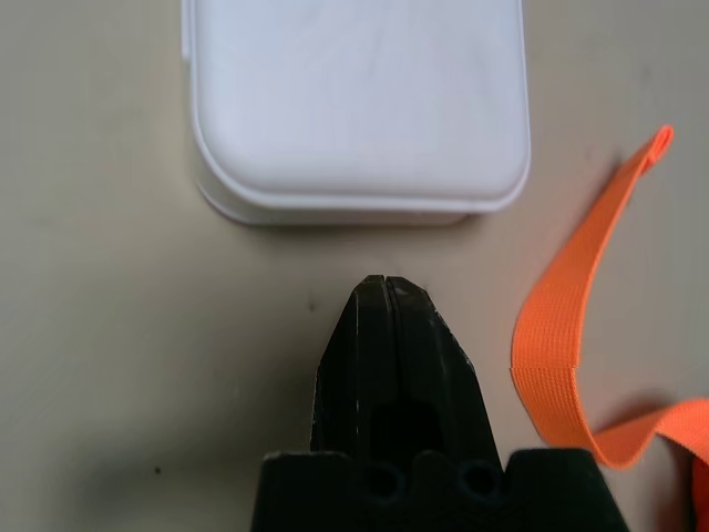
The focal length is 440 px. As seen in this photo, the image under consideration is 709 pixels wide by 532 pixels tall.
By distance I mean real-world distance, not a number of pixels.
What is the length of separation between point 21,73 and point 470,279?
5.22 inches

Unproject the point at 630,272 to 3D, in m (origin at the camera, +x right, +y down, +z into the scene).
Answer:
(0.111, 0.003, 0.170)

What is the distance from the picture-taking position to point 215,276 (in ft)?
0.369

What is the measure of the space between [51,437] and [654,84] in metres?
0.242

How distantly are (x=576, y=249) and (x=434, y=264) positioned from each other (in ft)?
0.177

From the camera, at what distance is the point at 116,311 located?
0.104 metres

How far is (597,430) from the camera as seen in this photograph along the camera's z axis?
0.529 ft

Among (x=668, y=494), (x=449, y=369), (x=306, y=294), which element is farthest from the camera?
(x=668, y=494)

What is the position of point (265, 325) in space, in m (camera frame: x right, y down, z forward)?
(-0.022, 0.016, 0.118)

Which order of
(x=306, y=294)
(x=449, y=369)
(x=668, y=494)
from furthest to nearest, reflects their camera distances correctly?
(x=668, y=494), (x=306, y=294), (x=449, y=369)

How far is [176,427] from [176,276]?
0.124ft

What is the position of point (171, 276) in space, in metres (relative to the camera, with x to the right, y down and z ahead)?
(-0.044, 0.003, 0.109)

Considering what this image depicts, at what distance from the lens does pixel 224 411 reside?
0.374 ft

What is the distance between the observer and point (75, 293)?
0.330ft

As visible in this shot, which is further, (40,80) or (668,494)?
(668,494)

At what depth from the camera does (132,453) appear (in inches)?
4.10

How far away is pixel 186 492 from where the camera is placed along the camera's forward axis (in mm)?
110

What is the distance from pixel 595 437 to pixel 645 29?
0.168 metres

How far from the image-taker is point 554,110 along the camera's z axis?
6.35 inches

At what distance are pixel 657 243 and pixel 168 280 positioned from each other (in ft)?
0.603

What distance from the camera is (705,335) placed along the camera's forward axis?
0.181m

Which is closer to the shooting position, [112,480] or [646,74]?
[112,480]

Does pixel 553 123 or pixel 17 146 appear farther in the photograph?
pixel 553 123
